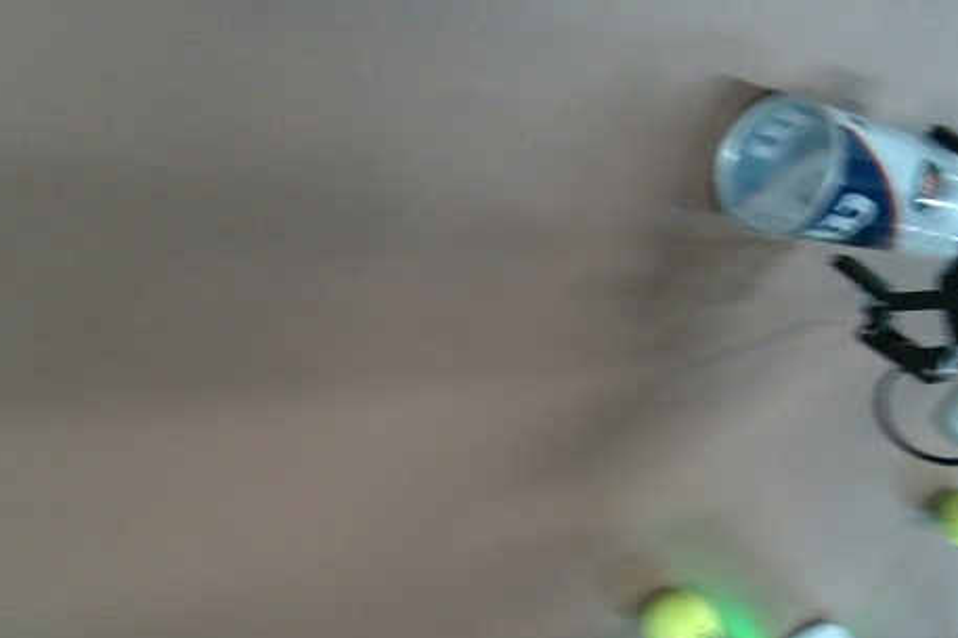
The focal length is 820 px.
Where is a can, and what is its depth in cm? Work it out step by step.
Position in the image: (806, 171)
Endpoints: (845, 244), (864, 118)
Size in pixels = √((864 - 845)² + (244 - 118)²) = 127 px
Actual size ≈ 7.0 cm
Distance from the camera = focal length × actual size / size in pixels = 820 × 7.0 / 127 = 45.2 cm
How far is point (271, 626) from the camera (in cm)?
55.0
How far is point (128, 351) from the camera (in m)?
0.382
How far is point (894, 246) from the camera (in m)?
0.502
